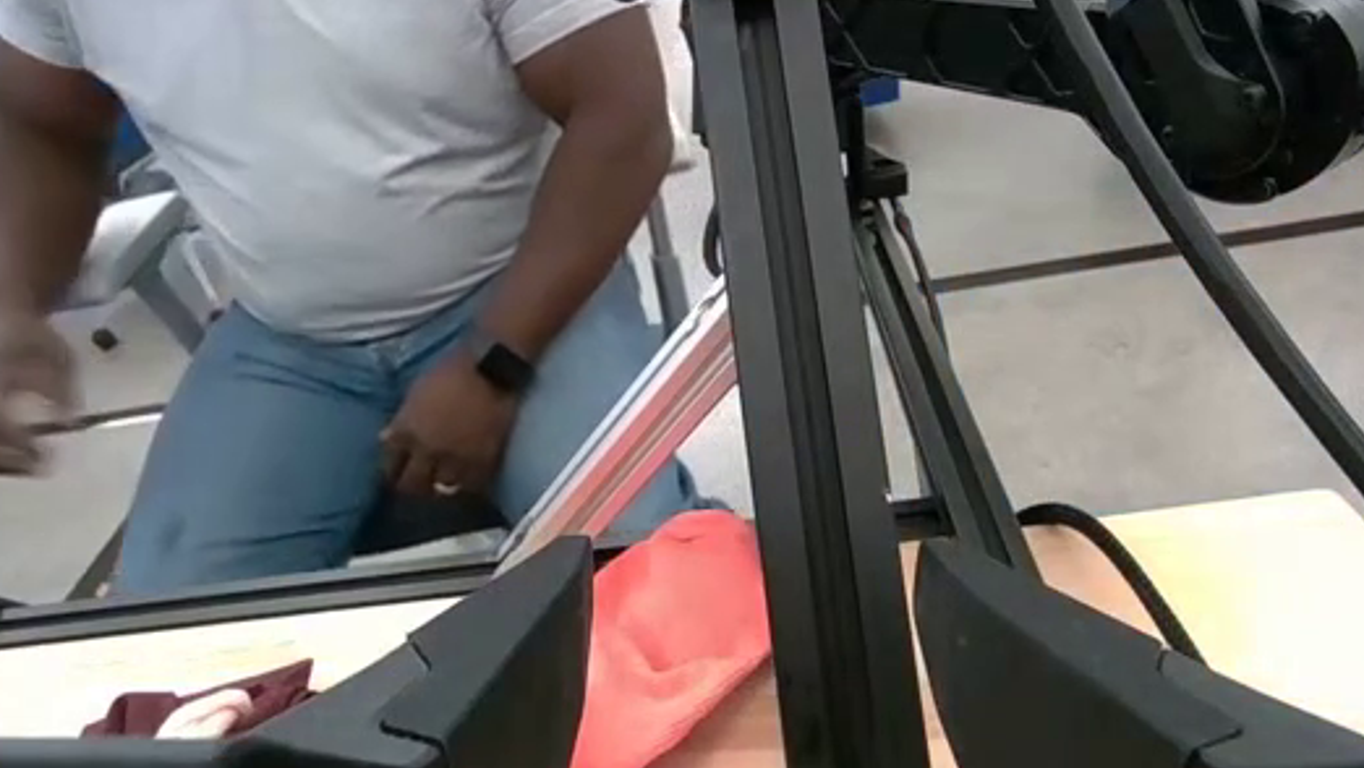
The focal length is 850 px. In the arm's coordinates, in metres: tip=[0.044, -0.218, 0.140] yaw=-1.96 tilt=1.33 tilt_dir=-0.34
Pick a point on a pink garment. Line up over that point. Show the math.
Pink garment: pixel (680, 633)
Spot straight below the gripper: (773, 635)
Gap right in the image ≈ -0.038 m
Gap up in the image ≈ 0.100 m
Image right, in the arm's axes = (cos(yaw), sin(yaw)) = (cos(-1.96), sin(-1.96)) = (-0.379, -0.925)
Image up, in the arm's axes = (-sin(yaw), cos(yaw)) = (0.925, -0.379)
Move = gap right × image right + gap up × image up = -0.038 × (-0.379, -0.925) + 0.100 × (0.925, -0.379) = (0.107, -0.003) m
Target = tip + move = (0.044, -0.218) + (0.107, -0.003) = (0.151, -0.221) m
Distance to move = √(0.107² + (-0.003)²) = 0.107 m
Lined up already (within 0.02 m)? 0.107 ≥ 0.02, so no
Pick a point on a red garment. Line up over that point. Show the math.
Red garment: pixel (273, 688)
Spot straight below the gripper: (773, 635)
Gap right in the image ≈ -0.162 m
Gap up in the image ≈ 0.089 m (as if seen from straight overhead; perspective puts the point's pixel below the landing spot)
Image right, in the arm's axes = (cos(yaw), sin(yaw)) = (cos(-1.96), sin(-1.96)) = (-0.379, -0.925)
Image up, in the arm's axes = (-sin(yaw), cos(yaw)) = (0.925, -0.379)
Move = gap right × image right + gap up × image up = -0.162 × (-0.379, -0.925) + 0.089 × (0.925, -0.379) = (0.144, 0.116) m
Target = tip + move = (0.044, -0.218) + (0.144, 0.116) = (0.188, -0.102) m
Distance to move = √(0.144² + 0.116²) = 0.185 m
Lined up already (within 0.02 m)? 0.185 ≥ 0.02, so no
